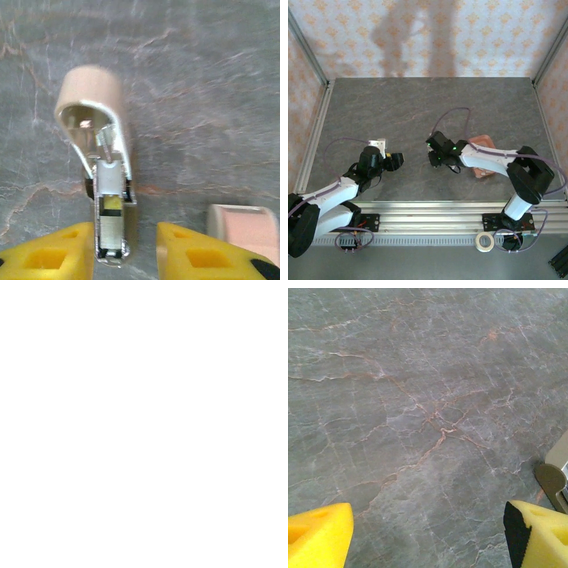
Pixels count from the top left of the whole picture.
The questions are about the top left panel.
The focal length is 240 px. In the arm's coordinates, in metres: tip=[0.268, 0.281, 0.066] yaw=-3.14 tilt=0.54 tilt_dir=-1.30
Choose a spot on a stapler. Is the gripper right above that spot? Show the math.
Stapler: pixel (91, 96)
Going straight down, the gripper lands at: (139, 209)
Gap right in the picture ≈ -0.008 m
Gap up in the picture ≈ 0.049 m
Picture right, in the arm's axes = (cos(yaw), sin(yaw)) = (cos(-3.14), sin(-3.14)) = (-1.000, -0.002)
Picture up, in the arm's axes = (-sin(yaw), cos(yaw)) = (0.002, -1.000)
Move = gap right * picture right + gap up * picture up = -0.008 * (-1.000, -0.002) + 0.049 * (0.002, -1.000) = (0.008, -0.049) m
Goal = tip + move = (0.268, 0.281) + (0.008, -0.049) = (0.276, 0.232) m
Distance to move = sqrt(0.008^2 + (-0.049)^2) = 0.050 m
Lined up (within 0.02 m)? 0.050 >= 0.02, so no
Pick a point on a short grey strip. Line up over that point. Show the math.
Short grey strip: pixel (111, 224)
Going straight down, the gripper lands at: (139, 209)
Gap right in the picture ≈ -0.014 m
Gap up in the picture ≈ -0.006 m
Picture right, in the arm's axes = (cos(yaw), sin(yaw)) = (cos(-3.14), sin(-3.14)) = (-1.000, -0.002)
Picture up, in the arm's axes = (-sin(yaw), cos(yaw)) = (0.002, -1.000)
Move = gap right * picture right + gap up * picture up = -0.014 * (-1.000, -0.002) + (-0.006) * (0.002, -1.000) = (0.014, 0.006) m
Goal = tip + move = (0.268, 0.281) + (0.014, 0.006) = (0.282, 0.287) m
Distance to move = sqrt(0.014^2 + 0.006^2) = 0.015 m
Lined up before the move (within 0.02 m)? 0.015 < 0.02, so yes
